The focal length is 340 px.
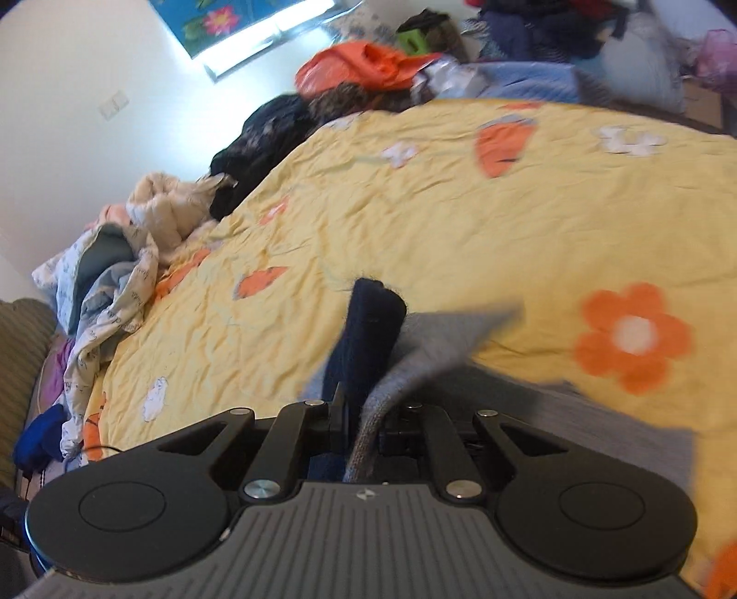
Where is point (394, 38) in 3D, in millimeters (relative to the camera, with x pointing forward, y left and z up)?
(1812, -205, 1835)

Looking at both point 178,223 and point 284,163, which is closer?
point 284,163

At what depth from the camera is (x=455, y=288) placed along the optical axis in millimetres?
314

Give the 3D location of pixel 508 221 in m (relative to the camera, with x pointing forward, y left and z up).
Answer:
(0.336, -0.154, 0.092)

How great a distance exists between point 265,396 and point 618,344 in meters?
0.33

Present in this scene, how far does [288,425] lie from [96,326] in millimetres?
746

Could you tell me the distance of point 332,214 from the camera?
0.49 m

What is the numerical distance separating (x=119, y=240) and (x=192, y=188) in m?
0.24

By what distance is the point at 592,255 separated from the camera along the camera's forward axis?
261 millimetres

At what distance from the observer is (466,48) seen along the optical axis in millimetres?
1873

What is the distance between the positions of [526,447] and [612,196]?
34.9cm

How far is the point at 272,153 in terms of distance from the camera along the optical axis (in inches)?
29.06

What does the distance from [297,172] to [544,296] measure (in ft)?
1.86

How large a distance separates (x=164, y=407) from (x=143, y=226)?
568 millimetres

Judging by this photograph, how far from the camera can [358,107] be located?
0.78 metres

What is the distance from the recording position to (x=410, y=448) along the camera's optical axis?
81 millimetres

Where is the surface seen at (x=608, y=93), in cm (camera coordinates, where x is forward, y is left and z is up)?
(53.8, -58.0, 50.8)

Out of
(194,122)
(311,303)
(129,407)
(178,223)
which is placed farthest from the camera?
(194,122)

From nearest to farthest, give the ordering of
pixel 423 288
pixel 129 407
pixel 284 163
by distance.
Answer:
pixel 423 288, pixel 129 407, pixel 284 163

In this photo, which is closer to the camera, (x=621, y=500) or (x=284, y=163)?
(x=621, y=500)

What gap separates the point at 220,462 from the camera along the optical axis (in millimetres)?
63

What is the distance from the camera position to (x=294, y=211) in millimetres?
558

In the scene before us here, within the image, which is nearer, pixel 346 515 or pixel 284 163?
pixel 346 515
